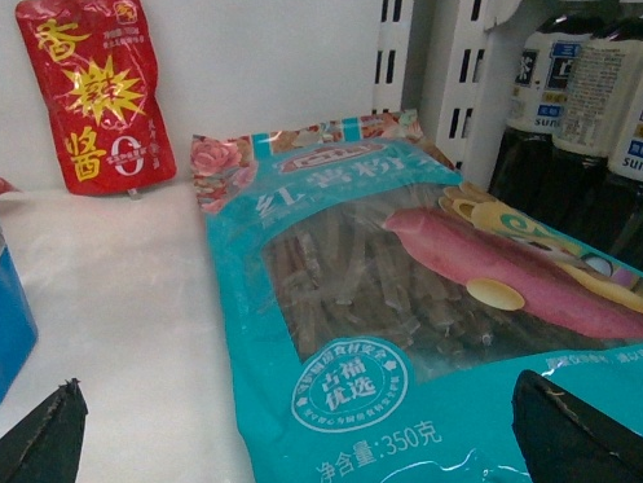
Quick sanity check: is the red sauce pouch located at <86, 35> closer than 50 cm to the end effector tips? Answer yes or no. Yes.
